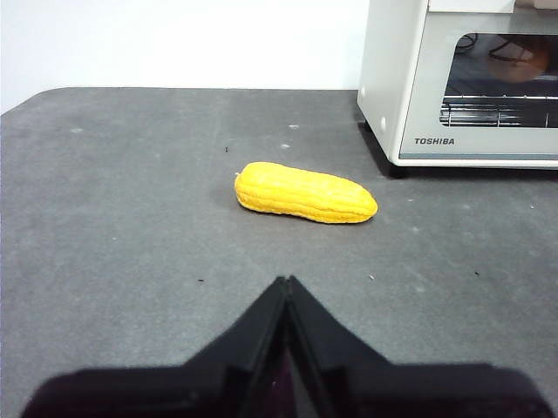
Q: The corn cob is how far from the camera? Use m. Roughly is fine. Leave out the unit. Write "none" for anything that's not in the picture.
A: 0.36
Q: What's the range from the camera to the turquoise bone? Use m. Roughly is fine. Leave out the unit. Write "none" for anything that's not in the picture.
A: none
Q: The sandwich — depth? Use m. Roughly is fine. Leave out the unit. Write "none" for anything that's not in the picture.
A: none
